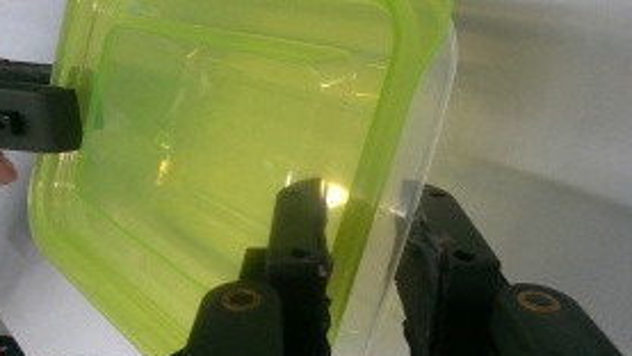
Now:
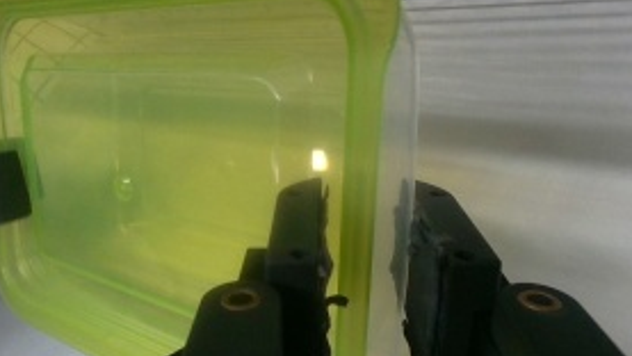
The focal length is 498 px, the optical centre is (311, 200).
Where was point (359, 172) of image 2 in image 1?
moved
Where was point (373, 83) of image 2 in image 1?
moved
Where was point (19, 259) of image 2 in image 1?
moved
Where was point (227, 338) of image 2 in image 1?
on the gripper
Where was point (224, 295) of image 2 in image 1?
on the gripper
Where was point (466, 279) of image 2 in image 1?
on the gripper
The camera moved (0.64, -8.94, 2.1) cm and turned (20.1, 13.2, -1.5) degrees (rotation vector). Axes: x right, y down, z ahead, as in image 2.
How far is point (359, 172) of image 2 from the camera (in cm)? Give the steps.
Match in image 1: it moved, so can't triangulate
Depth ≈ 8.7 cm
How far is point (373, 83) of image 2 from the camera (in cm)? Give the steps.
Match in image 1: it moved, so can't triangulate
Depth ≈ 8.4 cm
